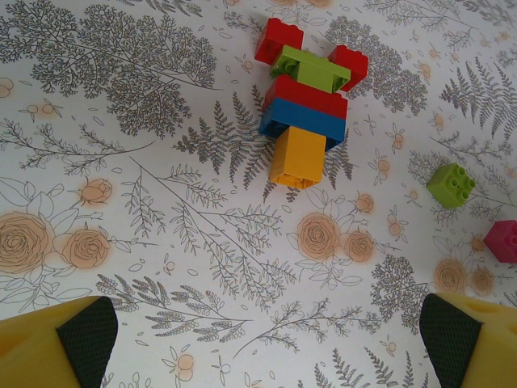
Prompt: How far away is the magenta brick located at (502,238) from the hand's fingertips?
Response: about 321 mm

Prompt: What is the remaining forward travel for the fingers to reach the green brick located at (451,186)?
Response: about 199 mm

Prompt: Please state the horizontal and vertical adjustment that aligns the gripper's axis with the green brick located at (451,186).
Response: right by 176 mm, down by 49 mm

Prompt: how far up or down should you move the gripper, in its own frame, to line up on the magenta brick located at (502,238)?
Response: down by 102 mm

